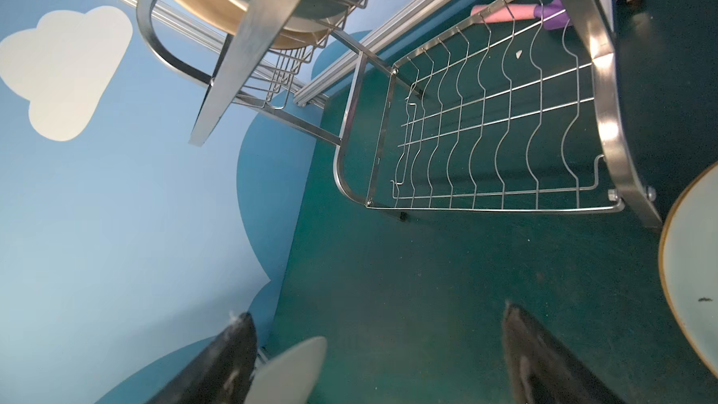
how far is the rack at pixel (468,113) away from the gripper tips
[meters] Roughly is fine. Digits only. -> 0.39
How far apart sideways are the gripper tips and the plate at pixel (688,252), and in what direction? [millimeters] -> right: 239
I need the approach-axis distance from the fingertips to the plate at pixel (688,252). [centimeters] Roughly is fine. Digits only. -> 9
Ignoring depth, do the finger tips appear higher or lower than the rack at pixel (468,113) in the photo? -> lower
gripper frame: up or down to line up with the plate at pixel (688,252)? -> down
